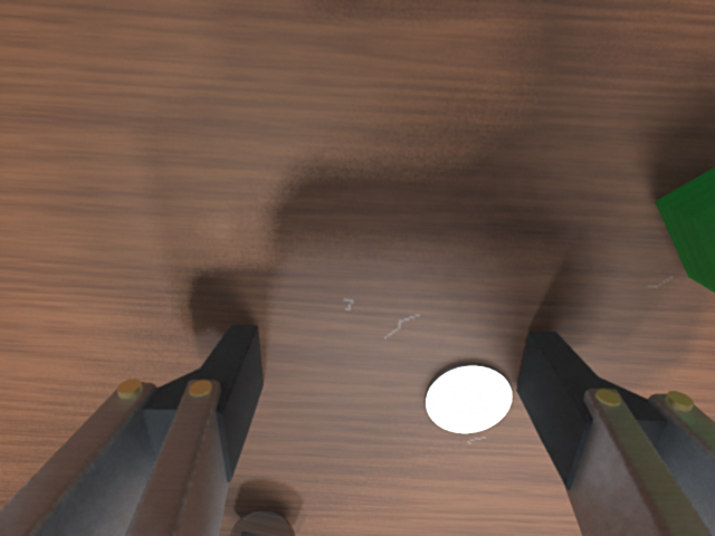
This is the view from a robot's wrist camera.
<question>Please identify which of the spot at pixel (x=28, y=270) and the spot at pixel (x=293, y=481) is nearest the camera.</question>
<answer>spot at pixel (x=28, y=270)</answer>
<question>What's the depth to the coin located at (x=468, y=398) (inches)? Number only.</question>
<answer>4.9</answer>
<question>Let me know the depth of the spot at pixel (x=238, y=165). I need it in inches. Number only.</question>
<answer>3.9</answer>
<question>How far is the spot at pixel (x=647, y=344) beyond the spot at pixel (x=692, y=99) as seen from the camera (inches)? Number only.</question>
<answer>1.0</answer>
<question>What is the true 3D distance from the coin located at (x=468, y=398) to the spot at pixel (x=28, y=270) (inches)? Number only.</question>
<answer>5.0</answer>
